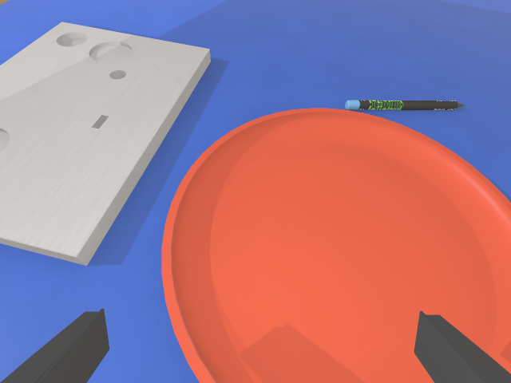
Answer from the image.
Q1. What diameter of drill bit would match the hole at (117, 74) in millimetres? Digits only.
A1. 13

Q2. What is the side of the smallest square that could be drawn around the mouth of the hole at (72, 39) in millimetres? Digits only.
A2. 26

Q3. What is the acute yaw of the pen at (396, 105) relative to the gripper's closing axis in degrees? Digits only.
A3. 5

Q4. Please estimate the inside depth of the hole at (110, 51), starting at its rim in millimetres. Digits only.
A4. 3

